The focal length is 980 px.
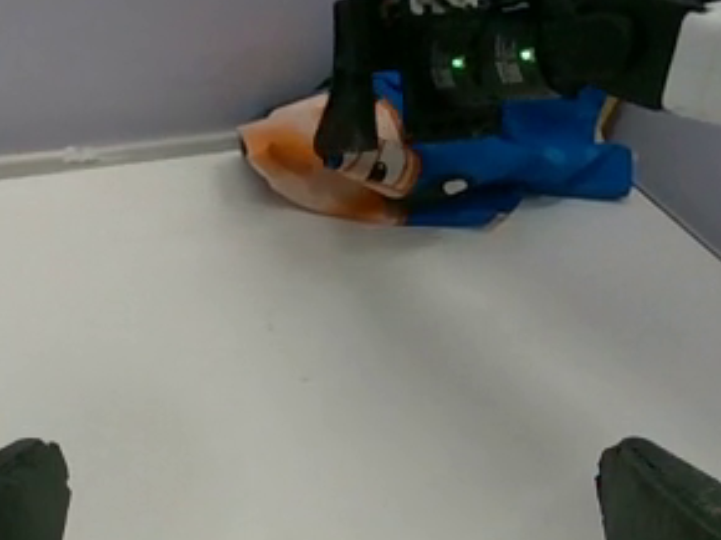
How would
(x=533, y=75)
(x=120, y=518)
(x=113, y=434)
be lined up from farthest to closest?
(x=533, y=75) → (x=113, y=434) → (x=120, y=518)

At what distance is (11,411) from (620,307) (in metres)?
0.47

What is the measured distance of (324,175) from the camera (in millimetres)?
740

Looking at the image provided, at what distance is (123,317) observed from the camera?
612 millimetres

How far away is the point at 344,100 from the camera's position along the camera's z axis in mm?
658

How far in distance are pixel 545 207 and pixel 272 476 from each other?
419mm

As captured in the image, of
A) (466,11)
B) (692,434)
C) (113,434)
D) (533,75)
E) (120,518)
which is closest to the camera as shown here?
(120,518)

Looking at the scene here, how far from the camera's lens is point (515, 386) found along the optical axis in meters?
0.66

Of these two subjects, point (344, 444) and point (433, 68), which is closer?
point (344, 444)

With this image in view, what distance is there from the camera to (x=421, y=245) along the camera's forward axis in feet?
2.51

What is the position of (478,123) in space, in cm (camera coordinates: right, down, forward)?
(8.1, -10.0, 67.5)

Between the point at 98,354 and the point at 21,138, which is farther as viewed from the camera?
the point at 21,138

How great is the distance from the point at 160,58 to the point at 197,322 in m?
0.23

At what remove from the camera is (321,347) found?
0.64 m

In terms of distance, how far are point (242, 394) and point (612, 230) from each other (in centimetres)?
41.8

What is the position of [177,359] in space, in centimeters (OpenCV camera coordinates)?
(-11.2, 5.5, 59.8)

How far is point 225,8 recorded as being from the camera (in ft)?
2.45

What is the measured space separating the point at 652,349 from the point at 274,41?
1.259 feet

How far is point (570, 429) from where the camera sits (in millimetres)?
646

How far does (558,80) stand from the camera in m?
0.56

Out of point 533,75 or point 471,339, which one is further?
point 471,339

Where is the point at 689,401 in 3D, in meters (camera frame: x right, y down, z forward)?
(0.241, 0.097, 0.704)

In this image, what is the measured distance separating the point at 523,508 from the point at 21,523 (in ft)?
1.59
